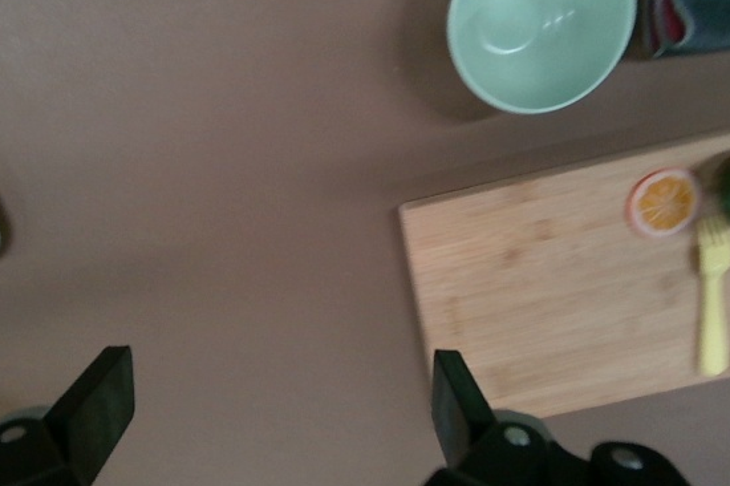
the wooden cutting board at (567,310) lateral side vs the fingertips = right
TCP advance needed to reach the wooden cutting board = 26.8 centimeters
